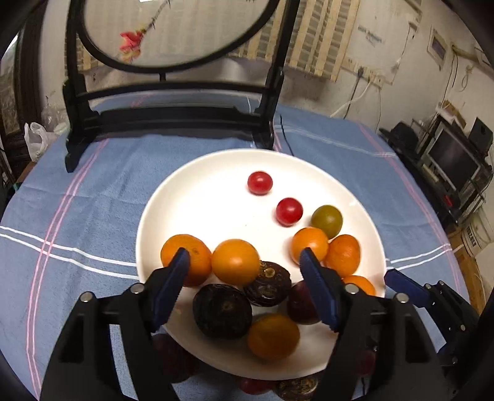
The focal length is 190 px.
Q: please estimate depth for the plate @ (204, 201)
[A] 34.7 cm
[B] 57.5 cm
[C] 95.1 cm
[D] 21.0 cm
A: D
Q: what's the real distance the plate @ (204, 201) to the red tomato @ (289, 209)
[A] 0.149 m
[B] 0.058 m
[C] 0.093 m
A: C
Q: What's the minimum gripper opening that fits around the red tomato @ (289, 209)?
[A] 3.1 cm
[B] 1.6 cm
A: A
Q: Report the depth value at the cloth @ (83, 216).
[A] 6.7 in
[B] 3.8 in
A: A
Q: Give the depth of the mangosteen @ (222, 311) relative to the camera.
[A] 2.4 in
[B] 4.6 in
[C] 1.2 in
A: B
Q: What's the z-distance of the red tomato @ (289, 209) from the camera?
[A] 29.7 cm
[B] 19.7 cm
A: B
